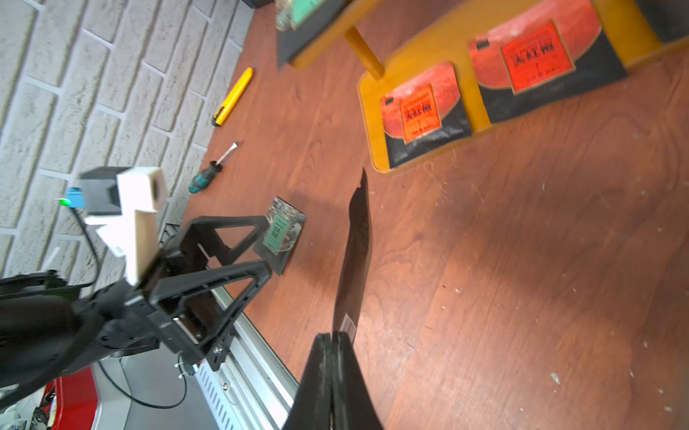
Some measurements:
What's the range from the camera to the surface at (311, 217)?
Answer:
About 12.9 in.
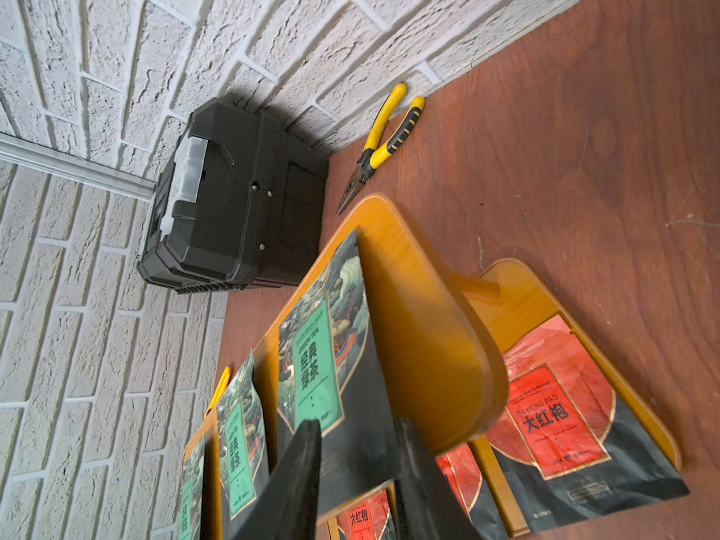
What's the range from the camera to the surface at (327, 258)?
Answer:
About 5.9 in.
